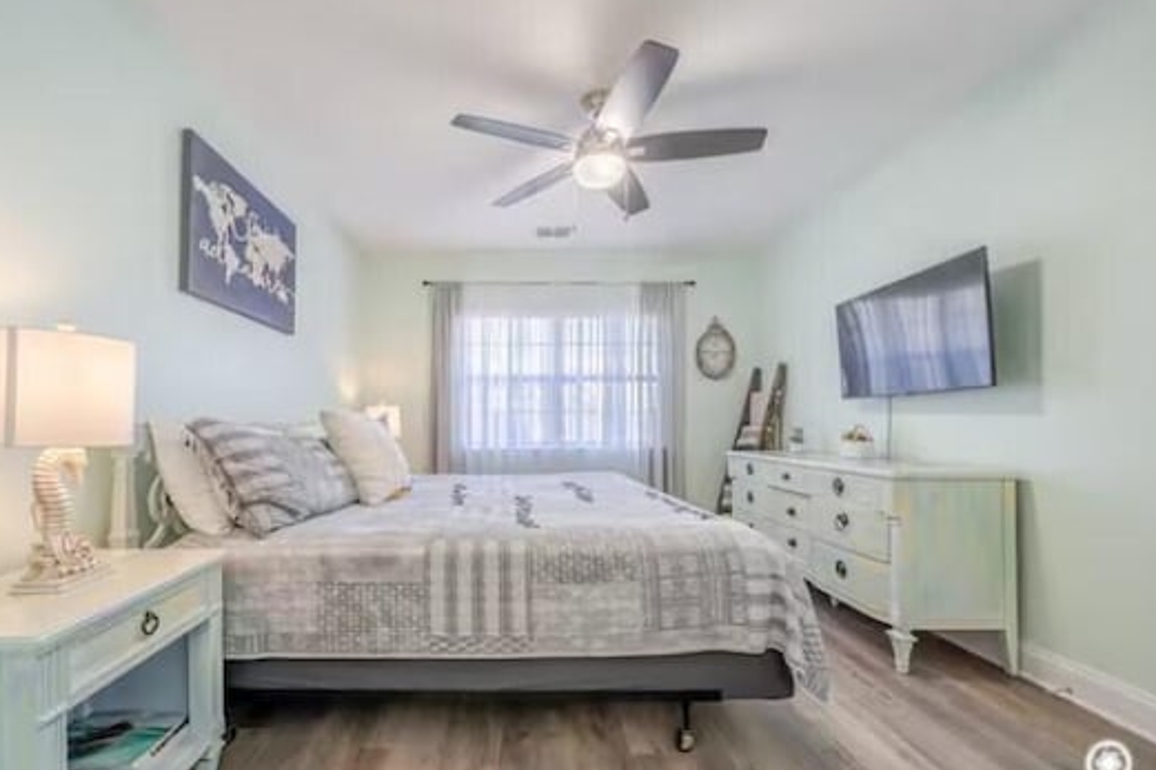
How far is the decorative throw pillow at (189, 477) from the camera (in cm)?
203.5
